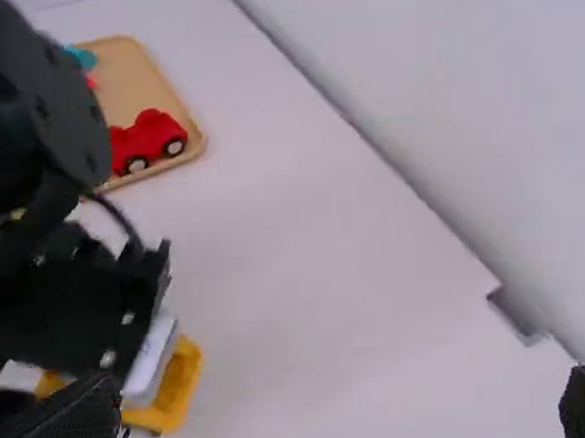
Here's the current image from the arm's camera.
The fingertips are 32.0 cm off the table.
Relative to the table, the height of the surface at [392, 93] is 6.7 cm.
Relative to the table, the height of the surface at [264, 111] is 0.0 cm.
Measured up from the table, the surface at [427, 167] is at 1.9 cm.
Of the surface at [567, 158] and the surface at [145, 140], the surface at [567, 158] is higher.
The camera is 41.6 cm above the table.
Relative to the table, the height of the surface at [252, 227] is 0.0 cm.
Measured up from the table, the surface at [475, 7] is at 21.2 cm.
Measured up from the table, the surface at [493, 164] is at 9.1 cm.
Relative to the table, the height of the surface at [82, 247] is 18.4 cm.
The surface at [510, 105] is 15.7 cm above the table.
